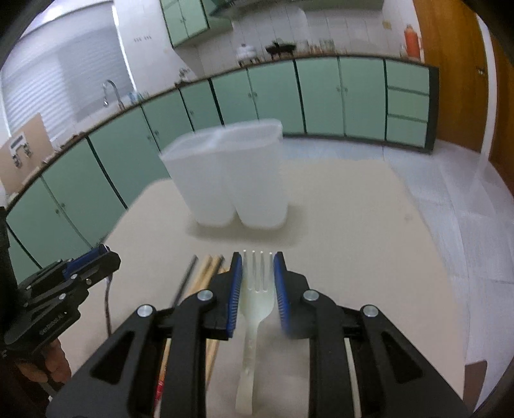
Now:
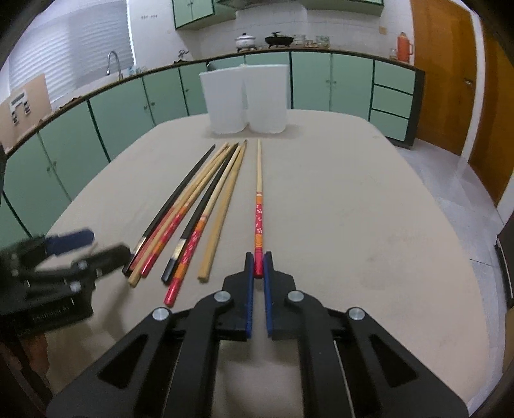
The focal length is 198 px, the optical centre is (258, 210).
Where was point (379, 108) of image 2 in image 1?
[396, 114]
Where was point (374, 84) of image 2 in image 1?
[388, 88]
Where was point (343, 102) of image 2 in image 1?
[357, 110]
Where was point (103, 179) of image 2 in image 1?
hidden
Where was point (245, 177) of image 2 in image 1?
hidden
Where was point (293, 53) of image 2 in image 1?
[298, 62]
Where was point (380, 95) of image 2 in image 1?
[395, 99]
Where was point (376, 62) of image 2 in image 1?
[387, 62]
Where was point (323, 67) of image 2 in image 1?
[331, 74]
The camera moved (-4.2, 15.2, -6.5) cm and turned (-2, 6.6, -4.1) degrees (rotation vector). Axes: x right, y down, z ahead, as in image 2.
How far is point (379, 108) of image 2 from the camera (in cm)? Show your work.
In image 1: (396, 114)
Lens distortion: too large to triangulate
Depth ~ 129.2 cm
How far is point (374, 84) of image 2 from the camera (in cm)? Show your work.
In image 1: (388, 88)
Lens distortion: too large to triangulate
Depth ~ 117.4 cm
